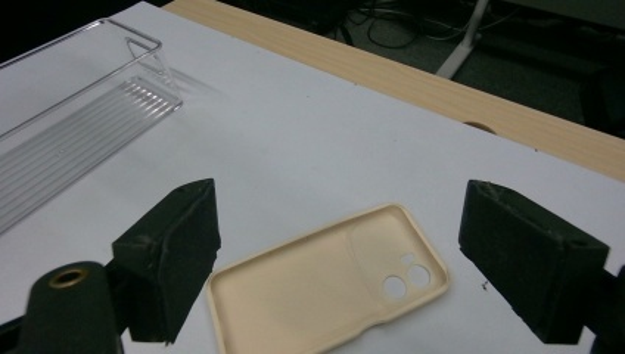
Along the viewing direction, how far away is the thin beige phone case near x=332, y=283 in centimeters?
approximately 23.9 centimetres
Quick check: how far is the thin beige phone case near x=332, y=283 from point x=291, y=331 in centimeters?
approximately 4.4 centimetres
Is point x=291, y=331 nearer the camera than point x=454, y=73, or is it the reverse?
point x=291, y=331
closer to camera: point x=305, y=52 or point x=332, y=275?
point x=332, y=275
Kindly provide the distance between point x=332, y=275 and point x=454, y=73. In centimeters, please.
approximately 139.3 centimetres
